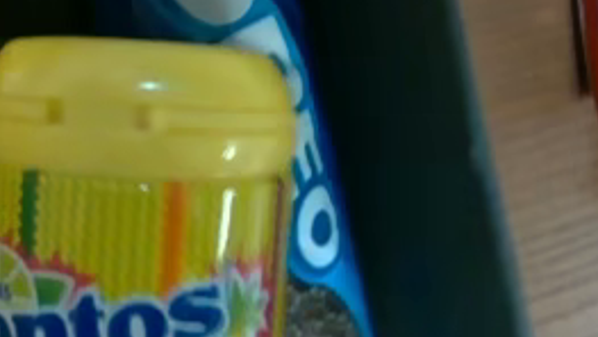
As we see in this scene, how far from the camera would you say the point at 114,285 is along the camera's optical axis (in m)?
0.104

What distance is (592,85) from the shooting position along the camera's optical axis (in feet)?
0.814

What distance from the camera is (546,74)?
0.252m

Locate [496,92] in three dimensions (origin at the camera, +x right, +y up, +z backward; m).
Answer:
(0.060, 0.024, -0.244)

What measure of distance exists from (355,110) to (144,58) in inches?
2.90

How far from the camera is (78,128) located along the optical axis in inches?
4.03

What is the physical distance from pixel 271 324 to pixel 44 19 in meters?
0.102

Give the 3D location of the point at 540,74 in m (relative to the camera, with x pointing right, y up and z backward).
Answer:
(0.076, 0.031, -0.251)

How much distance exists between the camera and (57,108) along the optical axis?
0.102m

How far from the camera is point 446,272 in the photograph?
15.4 centimetres

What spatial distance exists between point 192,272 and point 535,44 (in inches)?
7.01

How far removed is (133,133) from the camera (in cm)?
10.3

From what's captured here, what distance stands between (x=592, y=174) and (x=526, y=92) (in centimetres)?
3.6

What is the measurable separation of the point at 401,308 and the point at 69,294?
0.087 metres

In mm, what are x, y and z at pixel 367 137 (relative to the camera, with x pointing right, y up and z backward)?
(14, 7, -169)

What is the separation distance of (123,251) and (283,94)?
3.6 centimetres

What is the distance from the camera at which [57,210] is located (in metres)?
0.103

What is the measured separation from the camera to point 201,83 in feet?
0.354
